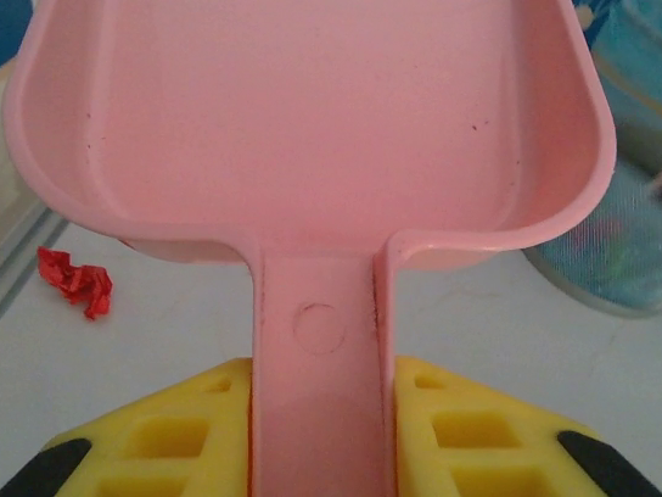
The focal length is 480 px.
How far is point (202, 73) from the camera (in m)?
0.140
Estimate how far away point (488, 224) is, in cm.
13.1
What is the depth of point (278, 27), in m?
0.147
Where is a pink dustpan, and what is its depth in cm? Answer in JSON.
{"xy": [327, 104], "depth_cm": 14.1}
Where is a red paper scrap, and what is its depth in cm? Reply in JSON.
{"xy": [80, 283], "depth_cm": 41.2}
